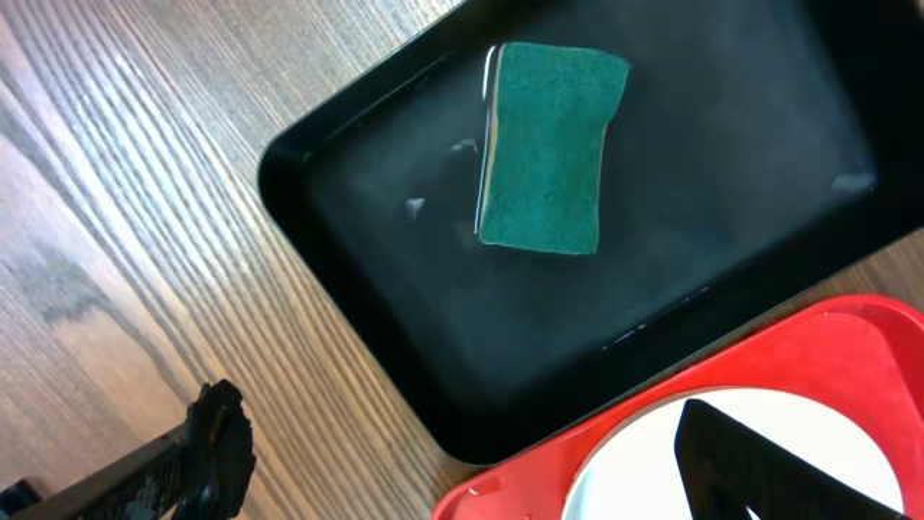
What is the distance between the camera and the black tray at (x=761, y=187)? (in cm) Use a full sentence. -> In camera coordinates, the black tray at (x=761, y=187) has a depth of 23.7 centimeters.
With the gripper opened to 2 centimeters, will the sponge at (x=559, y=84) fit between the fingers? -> No.
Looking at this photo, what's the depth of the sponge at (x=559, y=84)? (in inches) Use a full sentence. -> The depth of the sponge at (x=559, y=84) is 8.0 inches.
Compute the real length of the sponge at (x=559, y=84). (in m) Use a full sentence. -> Taking its longest dimension, the sponge at (x=559, y=84) measures about 0.089 meters.
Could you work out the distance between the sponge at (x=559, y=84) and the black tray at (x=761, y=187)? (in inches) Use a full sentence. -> The distance from the sponge at (x=559, y=84) to the black tray at (x=761, y=187) is 4.8 inches.
